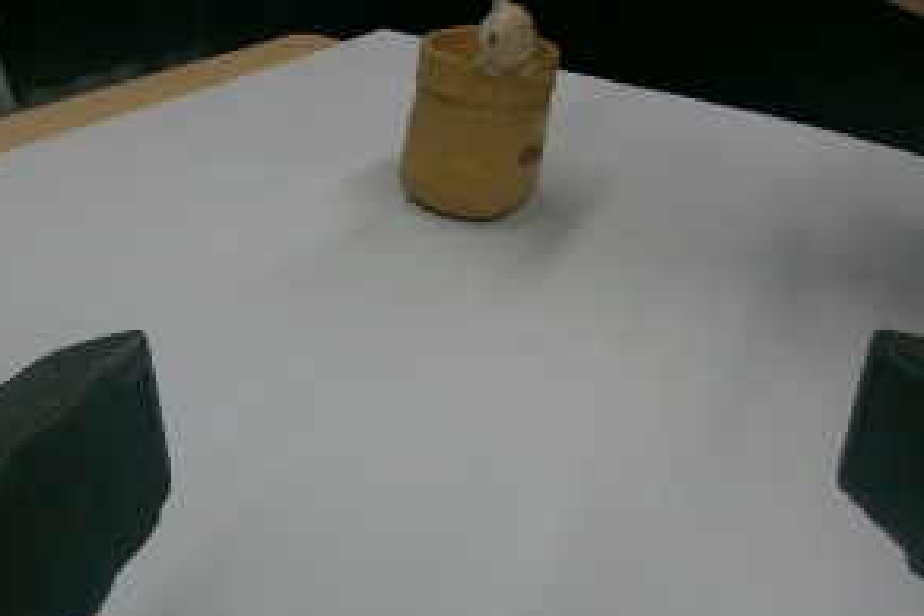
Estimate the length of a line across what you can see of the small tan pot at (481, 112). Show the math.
Actual size ≈ 7.0 cm
Opposite edges: (410, 113), (544, 135)
Apparent size = √((544 − 410)² + (135 − 113)²) = 136 px
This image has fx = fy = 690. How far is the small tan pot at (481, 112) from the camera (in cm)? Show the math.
Distance = focal length × actual size / apparent size = 690 × 7.0 / 136 = 35.5 cm
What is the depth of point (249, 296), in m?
0.298
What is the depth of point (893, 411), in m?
0.078
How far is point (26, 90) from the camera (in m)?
1.581
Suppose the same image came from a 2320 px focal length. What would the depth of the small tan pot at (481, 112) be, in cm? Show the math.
Distance = focal length × actual size / apparent size = 2320 × 7.0 / 136 = 119.4 cm
